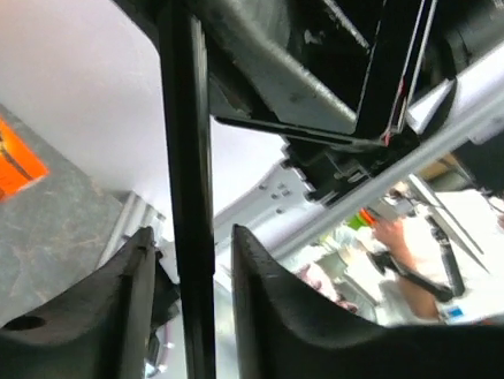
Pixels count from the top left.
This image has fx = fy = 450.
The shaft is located 61mm from the end effector's fingertips.
